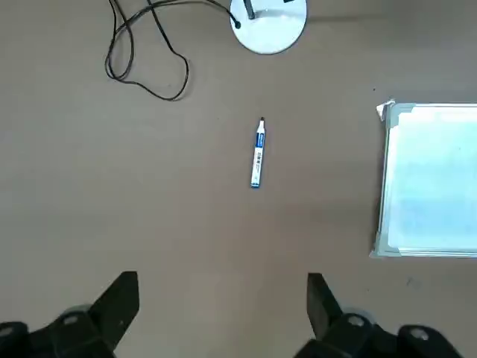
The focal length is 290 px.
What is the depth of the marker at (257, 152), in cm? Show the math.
True size ~ 13.6 cm
Endpoints: (254, 187), (262, 117)
Size in pixels = sqrt((262 - 254)**2 + (187 - 117)**2) = 70 px
Distance = focal length * true size / size in pixels = 290 * 13.6 / 70 = 56.3 cm
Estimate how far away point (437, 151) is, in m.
0.541
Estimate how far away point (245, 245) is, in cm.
59.5
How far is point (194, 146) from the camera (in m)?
0.572
